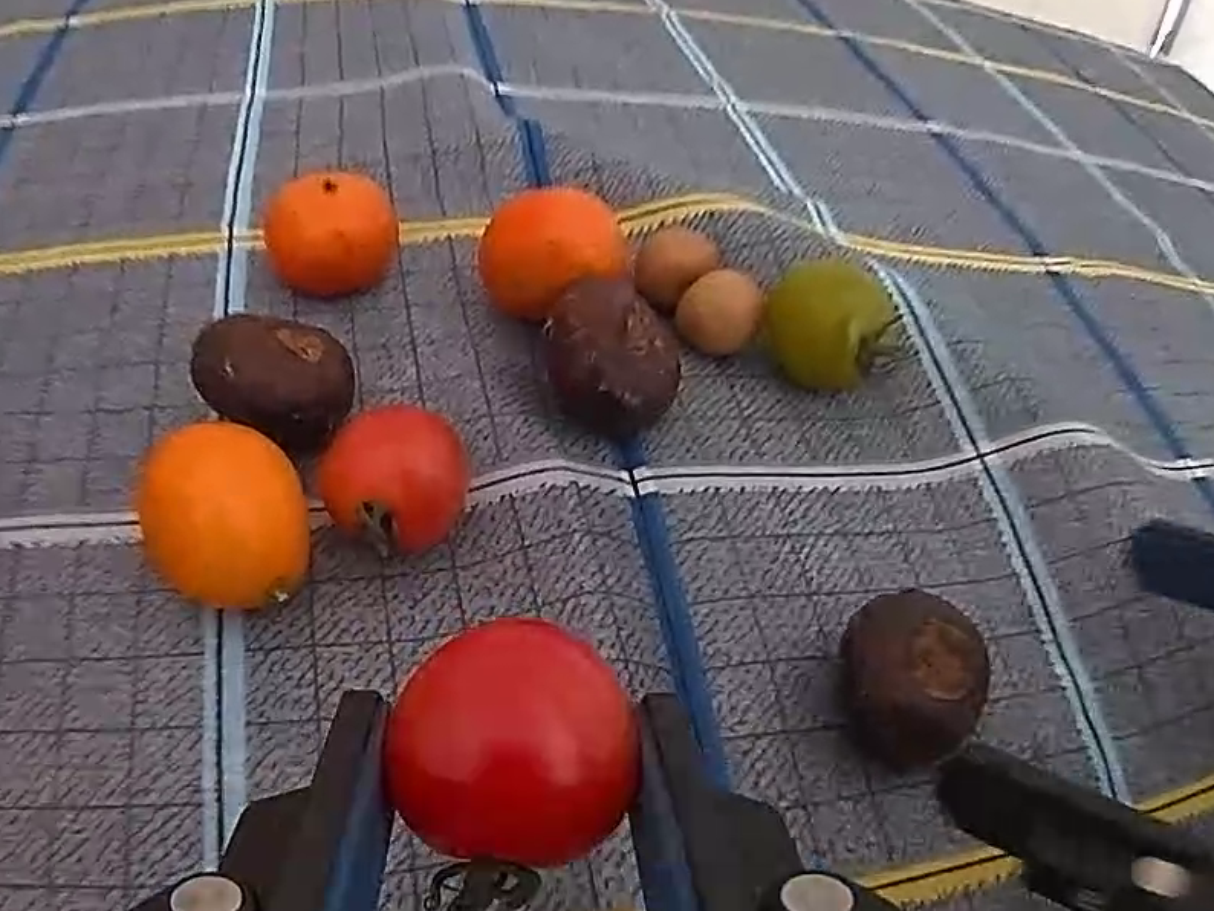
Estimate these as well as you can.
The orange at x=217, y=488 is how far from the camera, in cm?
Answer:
Approximately 18.1 cm.
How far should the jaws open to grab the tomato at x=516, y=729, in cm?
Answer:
It's about 3.0 cm across.
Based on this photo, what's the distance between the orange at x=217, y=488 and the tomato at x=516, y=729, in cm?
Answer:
10.2 cm
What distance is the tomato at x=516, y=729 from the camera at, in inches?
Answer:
Roughly 4.0 in from the viewpoint.
